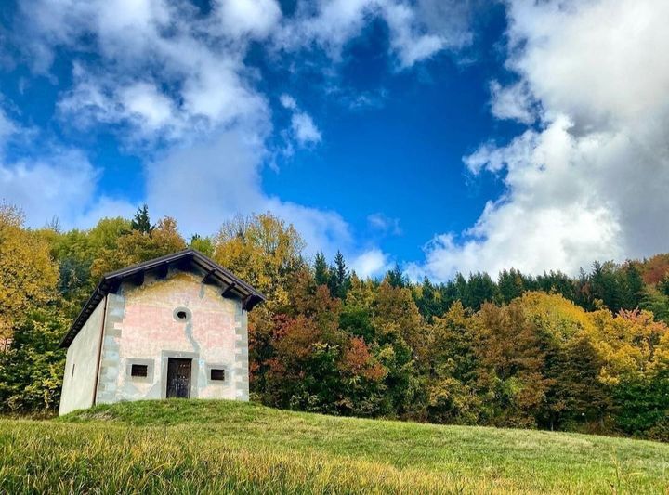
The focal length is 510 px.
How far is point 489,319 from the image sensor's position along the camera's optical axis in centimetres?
4684

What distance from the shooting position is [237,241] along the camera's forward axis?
43938mm

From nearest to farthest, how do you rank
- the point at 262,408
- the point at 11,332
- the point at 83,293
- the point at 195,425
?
the point at 195,425, the point at 262,408, the point at 11,332, the point at 83,293

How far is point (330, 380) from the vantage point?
121 ft

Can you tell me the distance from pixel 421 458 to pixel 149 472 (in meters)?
7.42

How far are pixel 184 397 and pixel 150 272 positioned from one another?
20.1ft

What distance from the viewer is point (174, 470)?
566 centimetres

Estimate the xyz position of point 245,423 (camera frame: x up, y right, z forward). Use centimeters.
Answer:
(-610, -308, 1755)

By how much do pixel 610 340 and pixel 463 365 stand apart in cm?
1387

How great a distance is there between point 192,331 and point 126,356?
3149 millimetres

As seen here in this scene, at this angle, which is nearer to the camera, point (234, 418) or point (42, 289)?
point (234, 418)

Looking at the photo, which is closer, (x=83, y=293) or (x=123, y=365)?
(x=123, y=365)

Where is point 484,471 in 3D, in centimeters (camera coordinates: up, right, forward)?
(-437, 293, 986)

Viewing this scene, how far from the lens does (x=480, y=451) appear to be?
12.8m

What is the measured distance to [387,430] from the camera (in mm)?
16078

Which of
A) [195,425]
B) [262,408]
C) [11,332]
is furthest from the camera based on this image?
[11,332]

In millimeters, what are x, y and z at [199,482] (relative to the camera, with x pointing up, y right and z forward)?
(-2420, -1392, 5203)

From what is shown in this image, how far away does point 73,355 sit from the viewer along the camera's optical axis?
30.0 metres

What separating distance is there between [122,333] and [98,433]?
49.8 ft

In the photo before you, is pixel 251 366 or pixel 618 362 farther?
pixel 618 362

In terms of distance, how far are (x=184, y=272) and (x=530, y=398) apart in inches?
1212

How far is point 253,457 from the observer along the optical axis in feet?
23.3

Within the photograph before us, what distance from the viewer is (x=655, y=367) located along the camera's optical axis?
140 ft
